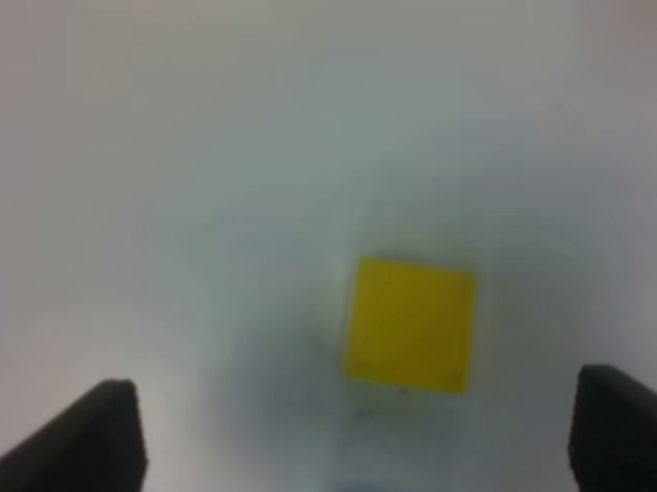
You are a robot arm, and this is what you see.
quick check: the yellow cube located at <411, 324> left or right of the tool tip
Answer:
Right.
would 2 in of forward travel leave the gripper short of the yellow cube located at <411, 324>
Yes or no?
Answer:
Yes.
